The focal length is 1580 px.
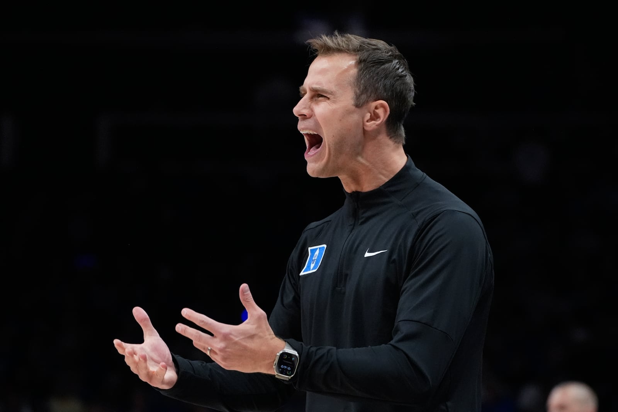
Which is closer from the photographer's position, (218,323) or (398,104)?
(218,323)

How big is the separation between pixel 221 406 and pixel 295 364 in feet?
4.20

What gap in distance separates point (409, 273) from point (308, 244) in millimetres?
1129

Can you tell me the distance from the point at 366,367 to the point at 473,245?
62 centimetres

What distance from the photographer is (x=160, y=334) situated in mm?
18766

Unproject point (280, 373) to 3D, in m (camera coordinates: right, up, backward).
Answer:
(-0.08, -0.45, -4.25)

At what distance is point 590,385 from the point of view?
16750 mm

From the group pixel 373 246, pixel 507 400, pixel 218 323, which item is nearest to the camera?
pixel 218 323

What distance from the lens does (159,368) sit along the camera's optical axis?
5039 mm

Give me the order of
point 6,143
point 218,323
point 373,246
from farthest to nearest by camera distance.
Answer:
1. point 6,143
2. point 373,246
3. point 218,323

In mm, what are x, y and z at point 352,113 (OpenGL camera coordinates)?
(146, 310, -5309)

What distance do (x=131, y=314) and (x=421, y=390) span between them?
1530 cm

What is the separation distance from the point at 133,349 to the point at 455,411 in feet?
3.50

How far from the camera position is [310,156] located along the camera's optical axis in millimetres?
5516

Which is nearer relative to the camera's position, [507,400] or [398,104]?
[398,104]

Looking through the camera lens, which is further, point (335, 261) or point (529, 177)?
point (529, 177)

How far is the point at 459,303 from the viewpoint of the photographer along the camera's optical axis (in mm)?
4504

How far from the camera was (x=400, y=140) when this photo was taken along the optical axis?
5.54 m

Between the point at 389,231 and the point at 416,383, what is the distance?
86 cm

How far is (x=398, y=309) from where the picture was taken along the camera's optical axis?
457cm

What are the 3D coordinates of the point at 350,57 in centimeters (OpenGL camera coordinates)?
(14, 51, -541)

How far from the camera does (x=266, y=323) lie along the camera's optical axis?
4277 millimetres

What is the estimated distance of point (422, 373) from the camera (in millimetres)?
4250
